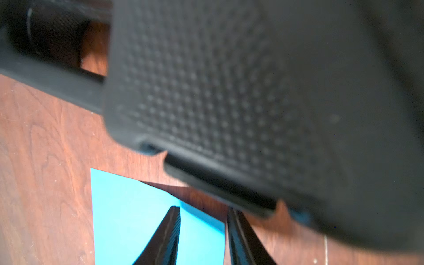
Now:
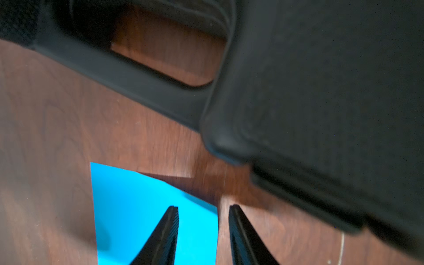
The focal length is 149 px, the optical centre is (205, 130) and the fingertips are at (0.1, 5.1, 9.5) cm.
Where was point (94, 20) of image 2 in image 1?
[55, 40]
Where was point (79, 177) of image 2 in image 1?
[65, 193]
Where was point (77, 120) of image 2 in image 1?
[58, 136]
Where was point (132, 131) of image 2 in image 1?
[107, 142]
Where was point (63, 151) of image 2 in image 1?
[48, 168]
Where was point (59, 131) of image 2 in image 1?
[43, 148]
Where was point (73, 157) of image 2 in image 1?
[58, 174]
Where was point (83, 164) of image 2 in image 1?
[67, 180]
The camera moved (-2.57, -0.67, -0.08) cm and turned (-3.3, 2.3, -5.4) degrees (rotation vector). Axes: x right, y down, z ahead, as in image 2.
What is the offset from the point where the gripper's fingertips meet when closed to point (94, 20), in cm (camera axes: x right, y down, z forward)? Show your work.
Same point in image 1: (55, 40)
Lens distortion: small
Without the rotation = (55, 40) rotated by (3.3, -2.3, 5.4) degrees = (46, 8)
Disparity in x = 46 - 94 = -48 px
Pixels from centre = 46 - 205 = -159 px
Depth = (focal length · move right - pixels from centre · move ahead) / disparity = (149 · (-2.57) - (-159) · (-0.08)) / (-48) = (-382.93 - 12.72) / (-48) = -395.65 / (-48) = 8.2 cm
Right of the camera ≈ -6.2 cm
Down from the camera ≈ -5.7 cm
Offset = (right, down, depth) - fingertips = (-6.2, -5.7, 8.2) - (0.1, 5.1, 9.5) = (-6.3, -10.8, -1.3) cm
Between the fingers? no
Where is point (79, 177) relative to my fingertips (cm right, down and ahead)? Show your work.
Same point in image 1: (65, 193)
Lens distortion: small
Without the rotation = (65, 193) rotated by (3.3, -2.3, 5.4) degrees = (51, 172)
Disparity in x = 51 - 79 = -28 px
Pixels from centre = 51 - 205 = -154 px
Depth = (focal length · move right - pixels from centre · move ahead) / disparity = (149 · (-2.57) - (-154) · (-0.08)) / (-28) = (-382.93 - 12.32) / (-28) = -395.25 / (-28) = 14.1 cm
Right of the camera ≈ -11.9 cm
Down from the camera ≈ 4.2 cm
Offset = (right, down, depth) - fingertips = (-11.9, 4.2, 14.1) - (0.1, 5.1, 9.5) = (-12.0, -0.9, 4.6) cm
Between the fingers? no
